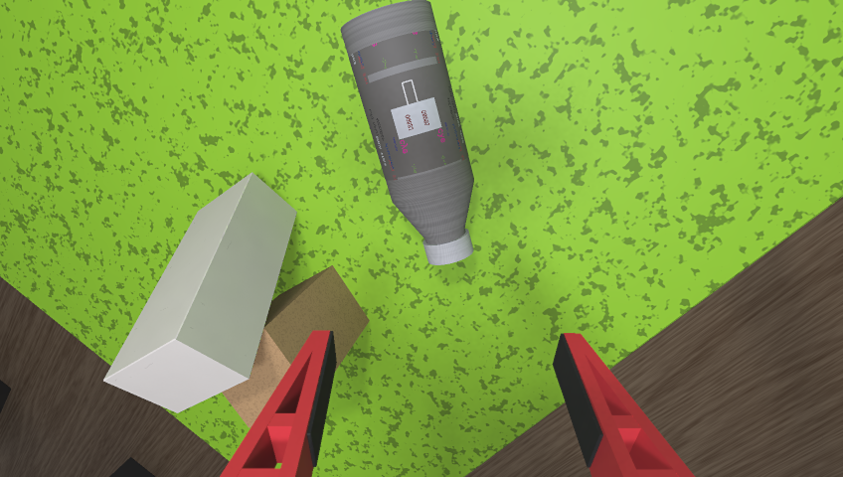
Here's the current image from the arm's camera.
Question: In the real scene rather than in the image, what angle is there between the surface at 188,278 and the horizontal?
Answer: approximately 63 degrees

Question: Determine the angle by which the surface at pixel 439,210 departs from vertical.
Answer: approximately 60 degrees

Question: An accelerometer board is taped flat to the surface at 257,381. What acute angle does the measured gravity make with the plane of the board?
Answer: approximately 90 degrees

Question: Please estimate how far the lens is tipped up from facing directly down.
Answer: approximately 23 degrees

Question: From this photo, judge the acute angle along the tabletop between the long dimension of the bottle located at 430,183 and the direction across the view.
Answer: approximately 74 degrees

